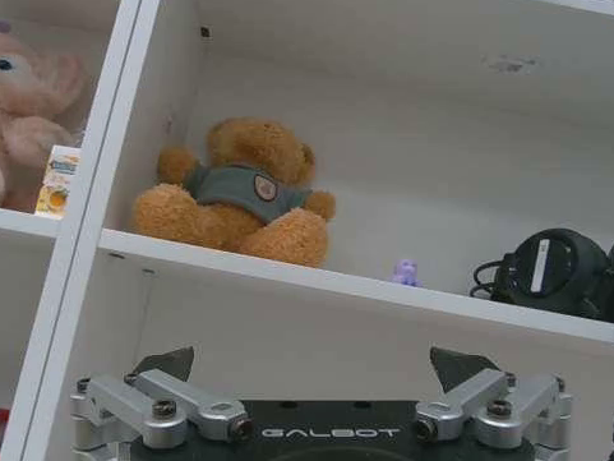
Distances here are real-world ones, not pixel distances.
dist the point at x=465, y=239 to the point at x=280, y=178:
11.4 inches
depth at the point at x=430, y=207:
29.0 inches
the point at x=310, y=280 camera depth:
18.3 inches
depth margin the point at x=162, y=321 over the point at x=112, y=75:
7.5 inches
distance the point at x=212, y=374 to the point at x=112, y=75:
15.6 inches
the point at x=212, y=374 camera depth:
26.3 inches
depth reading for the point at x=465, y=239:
28.8 inches
